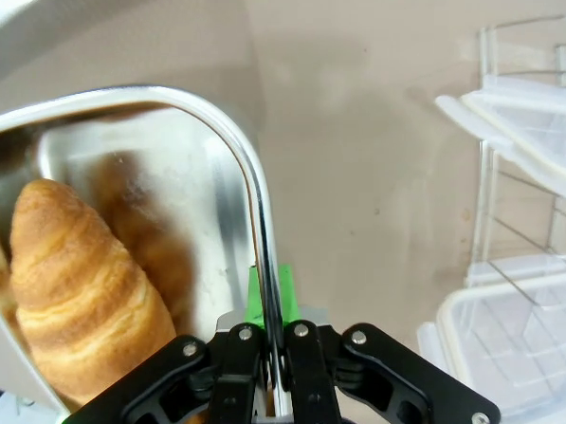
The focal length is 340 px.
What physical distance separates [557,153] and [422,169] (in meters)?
0.14

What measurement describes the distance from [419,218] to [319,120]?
11.1cm

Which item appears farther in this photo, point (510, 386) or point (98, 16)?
point (510, 386)

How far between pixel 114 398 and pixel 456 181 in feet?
0.87

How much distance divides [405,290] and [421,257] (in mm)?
33

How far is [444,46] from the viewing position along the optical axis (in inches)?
8.74

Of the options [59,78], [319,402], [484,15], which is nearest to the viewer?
[319,402]

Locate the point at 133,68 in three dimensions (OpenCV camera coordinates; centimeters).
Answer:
(-11.9, -11.3, 23.9)

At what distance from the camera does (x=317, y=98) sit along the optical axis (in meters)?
0.24

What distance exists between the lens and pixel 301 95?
24.0 centimetres

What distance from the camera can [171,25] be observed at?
9.01 inches

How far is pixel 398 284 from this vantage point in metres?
0.28

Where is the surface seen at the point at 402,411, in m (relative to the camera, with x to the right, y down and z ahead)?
(0.034, 0.057, 0.083)

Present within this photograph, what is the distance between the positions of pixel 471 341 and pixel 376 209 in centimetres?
17.7

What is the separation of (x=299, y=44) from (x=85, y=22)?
185mm

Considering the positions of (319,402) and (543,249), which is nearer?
(319,402)

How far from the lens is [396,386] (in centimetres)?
8.3

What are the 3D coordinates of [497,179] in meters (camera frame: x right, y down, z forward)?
(0.179, -0.027, 0.248)

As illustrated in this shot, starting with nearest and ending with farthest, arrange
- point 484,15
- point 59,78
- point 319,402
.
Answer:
1. point 319,402
2. point 484,15
3. point 59,78

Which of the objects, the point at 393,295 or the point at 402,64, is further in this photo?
the point at 393,295

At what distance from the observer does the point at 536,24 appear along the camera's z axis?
0.21 m

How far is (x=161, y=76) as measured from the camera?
24.0 cm

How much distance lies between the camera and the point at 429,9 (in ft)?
0.71
